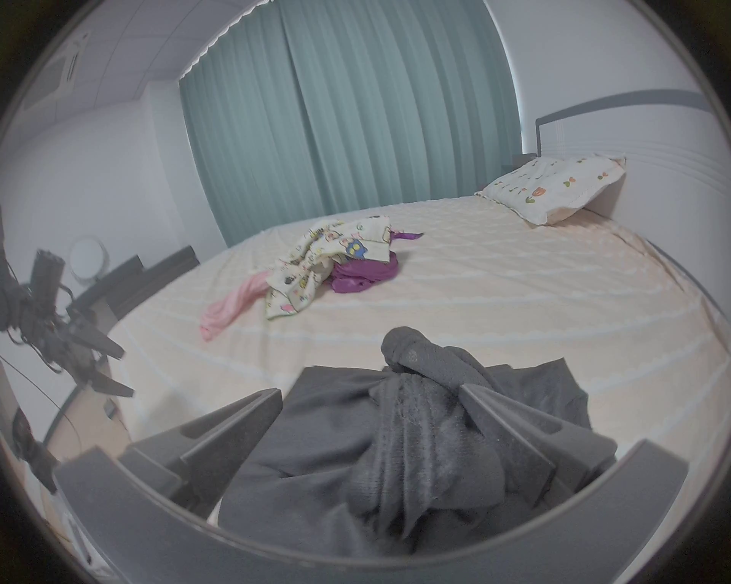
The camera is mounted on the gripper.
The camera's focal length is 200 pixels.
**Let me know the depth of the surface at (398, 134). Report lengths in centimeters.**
119.2 centimeters

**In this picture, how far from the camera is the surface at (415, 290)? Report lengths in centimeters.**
33.2 centimeters

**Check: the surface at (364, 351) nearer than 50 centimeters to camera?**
yes

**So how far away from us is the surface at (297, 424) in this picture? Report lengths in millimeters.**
147 millimeters

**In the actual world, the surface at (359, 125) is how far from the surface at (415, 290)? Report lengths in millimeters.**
1548 millimeters

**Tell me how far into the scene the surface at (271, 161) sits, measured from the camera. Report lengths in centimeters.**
155.1 centimeters

